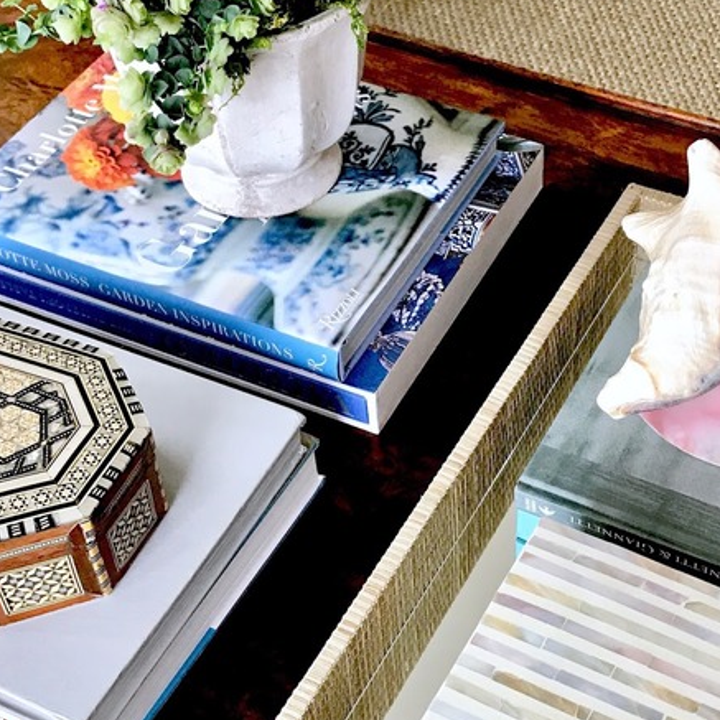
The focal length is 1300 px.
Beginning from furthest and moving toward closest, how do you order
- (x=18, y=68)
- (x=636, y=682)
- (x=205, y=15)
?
(x=18, y=68) → (x=205, y=15) → (x=636, y=682)

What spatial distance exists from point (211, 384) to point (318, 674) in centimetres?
17

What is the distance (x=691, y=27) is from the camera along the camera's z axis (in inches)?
37.3

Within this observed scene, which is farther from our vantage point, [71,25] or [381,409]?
[381,409]

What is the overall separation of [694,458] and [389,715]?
176 mm

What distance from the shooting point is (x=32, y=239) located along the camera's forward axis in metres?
0.71

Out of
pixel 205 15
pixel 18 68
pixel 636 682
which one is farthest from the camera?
pixel 18 68

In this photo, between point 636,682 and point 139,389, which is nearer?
point 636,682

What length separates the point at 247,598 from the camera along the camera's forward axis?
0.61 m

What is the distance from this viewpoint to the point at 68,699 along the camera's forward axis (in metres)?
0.52

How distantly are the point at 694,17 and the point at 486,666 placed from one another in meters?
0.63

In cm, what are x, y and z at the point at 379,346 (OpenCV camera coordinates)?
(1, -1, 67)

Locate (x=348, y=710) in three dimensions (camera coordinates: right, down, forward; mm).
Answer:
(-5, 147, 545)

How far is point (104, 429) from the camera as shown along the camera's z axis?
1.74 ft

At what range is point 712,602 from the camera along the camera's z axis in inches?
20.0

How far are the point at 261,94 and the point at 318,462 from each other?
18cm

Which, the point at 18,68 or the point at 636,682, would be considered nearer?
the point at 636,682

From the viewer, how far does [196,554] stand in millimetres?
566

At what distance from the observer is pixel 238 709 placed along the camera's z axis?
1.88 ft

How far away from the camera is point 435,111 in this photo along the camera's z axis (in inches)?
30.3

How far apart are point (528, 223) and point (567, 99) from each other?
135mm

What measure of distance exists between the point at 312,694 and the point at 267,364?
21 centimetres

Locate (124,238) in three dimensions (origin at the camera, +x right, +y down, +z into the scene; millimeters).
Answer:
(-125, -65, 706)
